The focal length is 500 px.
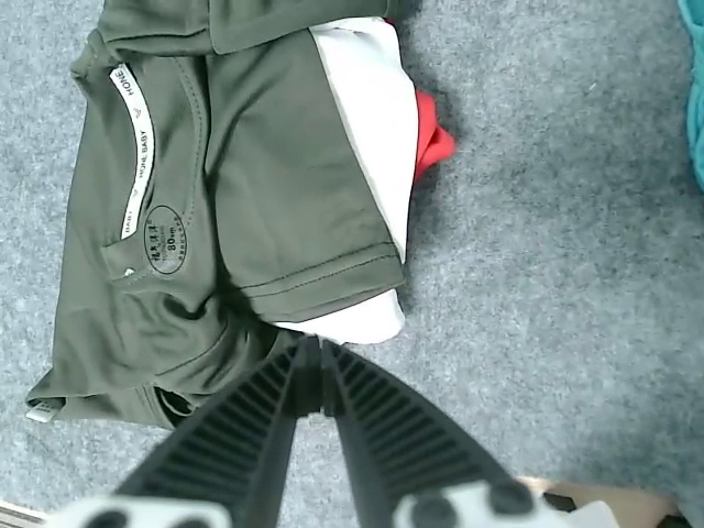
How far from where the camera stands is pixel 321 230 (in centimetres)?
18.5

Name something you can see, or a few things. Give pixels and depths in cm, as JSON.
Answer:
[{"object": "dark green shirt", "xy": [221, 198], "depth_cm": 19.2}, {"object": "red shirt", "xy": [431, 136], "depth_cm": 19.4}, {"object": "white shirt", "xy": [369, 110], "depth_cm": 18.6}]

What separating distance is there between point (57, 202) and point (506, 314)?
0.774 feet

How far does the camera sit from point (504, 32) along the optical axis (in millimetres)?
208

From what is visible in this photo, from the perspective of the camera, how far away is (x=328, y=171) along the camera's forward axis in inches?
7.24

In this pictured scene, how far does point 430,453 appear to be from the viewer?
0.290ft

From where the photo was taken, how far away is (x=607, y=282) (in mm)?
208

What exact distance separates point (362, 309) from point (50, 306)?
0.622ft

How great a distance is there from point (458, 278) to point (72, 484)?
0.823ft

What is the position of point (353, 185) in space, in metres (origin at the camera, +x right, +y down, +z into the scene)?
(0.004, -0.027, 0.184)

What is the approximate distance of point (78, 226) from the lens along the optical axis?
235 millimetres

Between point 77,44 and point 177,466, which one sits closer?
point 177,466

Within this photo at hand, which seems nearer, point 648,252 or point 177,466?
point 177,466

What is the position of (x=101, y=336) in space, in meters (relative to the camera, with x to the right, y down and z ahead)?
(-0.110, 0.035, 0.229)

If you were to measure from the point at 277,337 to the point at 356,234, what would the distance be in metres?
0.059

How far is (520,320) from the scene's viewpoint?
8.44 inches

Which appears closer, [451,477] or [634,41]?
[451,477]

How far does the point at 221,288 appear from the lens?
196mm
